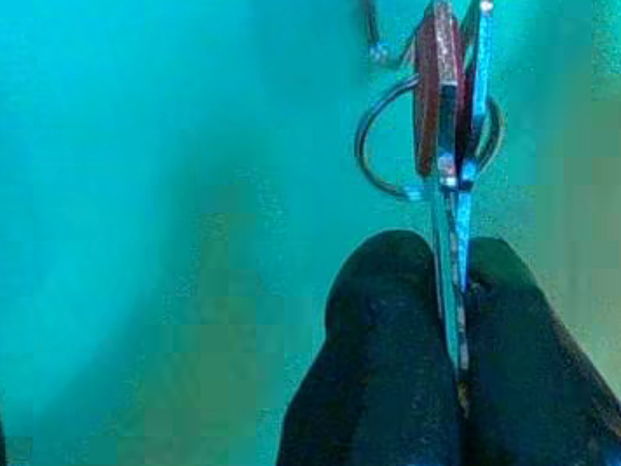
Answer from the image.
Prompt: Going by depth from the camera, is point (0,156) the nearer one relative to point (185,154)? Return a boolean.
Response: true

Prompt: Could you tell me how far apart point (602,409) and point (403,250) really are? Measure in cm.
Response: ~3.3 centimetres

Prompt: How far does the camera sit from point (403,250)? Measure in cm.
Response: ~9.0 centimetres

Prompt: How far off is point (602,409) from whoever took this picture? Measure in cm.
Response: ~6.3 centimetres

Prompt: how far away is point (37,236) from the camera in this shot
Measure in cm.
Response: ~9.7 centimetres

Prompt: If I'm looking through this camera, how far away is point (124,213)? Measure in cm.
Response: ~10.6 centimetres

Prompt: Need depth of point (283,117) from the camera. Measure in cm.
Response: ~12.4 centimetres

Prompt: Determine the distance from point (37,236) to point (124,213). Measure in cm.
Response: ~1.3 centimetres

